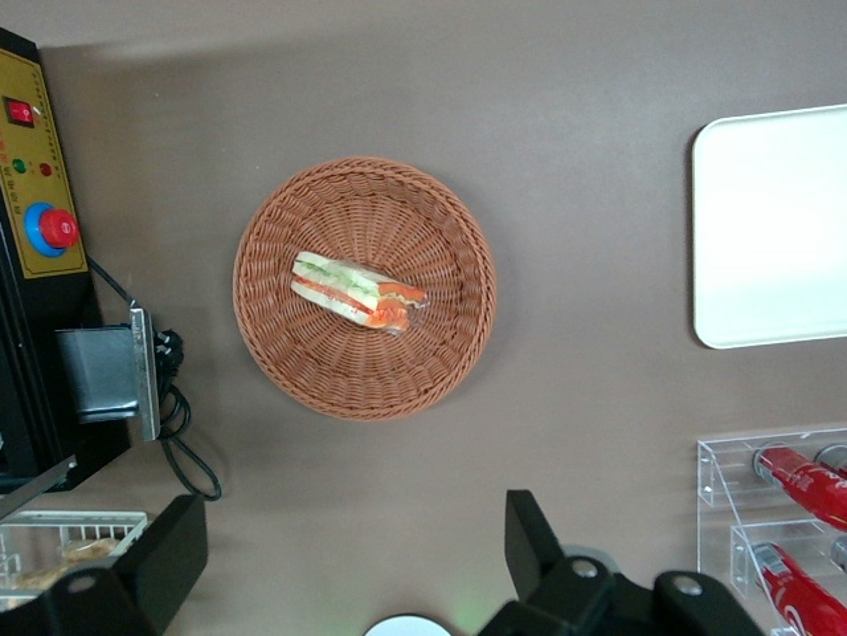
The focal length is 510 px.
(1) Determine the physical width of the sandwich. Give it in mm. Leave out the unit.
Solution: 58
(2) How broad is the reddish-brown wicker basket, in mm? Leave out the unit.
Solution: 292
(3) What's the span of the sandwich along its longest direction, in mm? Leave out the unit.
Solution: 146
